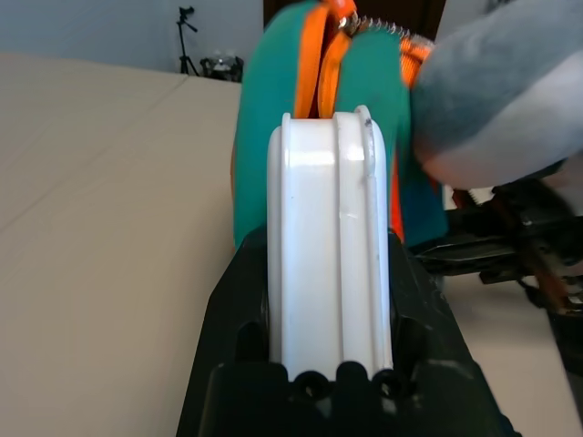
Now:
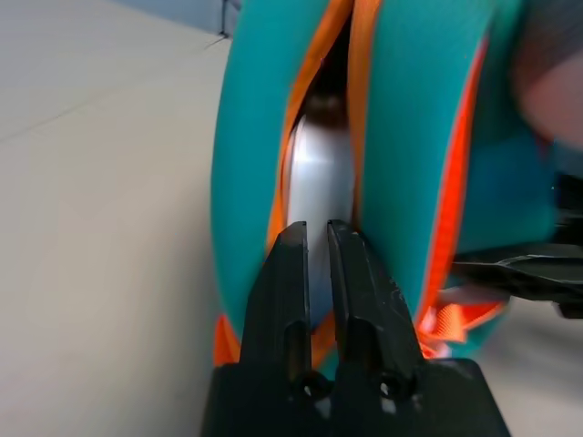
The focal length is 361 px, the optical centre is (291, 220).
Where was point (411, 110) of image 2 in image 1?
hidden
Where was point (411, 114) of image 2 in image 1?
hidden
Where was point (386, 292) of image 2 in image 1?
on the gripper
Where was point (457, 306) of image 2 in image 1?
hidden
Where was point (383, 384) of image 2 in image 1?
on the gripper
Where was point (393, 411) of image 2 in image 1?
on the gripper
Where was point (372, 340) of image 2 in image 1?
on the gripper
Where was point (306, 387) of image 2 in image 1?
on the gripper
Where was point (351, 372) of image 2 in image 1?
on the gripper
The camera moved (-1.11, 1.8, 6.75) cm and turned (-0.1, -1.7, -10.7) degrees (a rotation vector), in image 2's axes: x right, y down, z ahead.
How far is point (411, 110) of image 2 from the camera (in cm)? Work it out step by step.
In image 1: hidden, so can't triangulate
Depth ≈ 9.9 cm
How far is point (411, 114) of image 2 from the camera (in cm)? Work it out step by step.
In image 1: hidden, so can't triangulate
Depth ≈ 9.8 cm
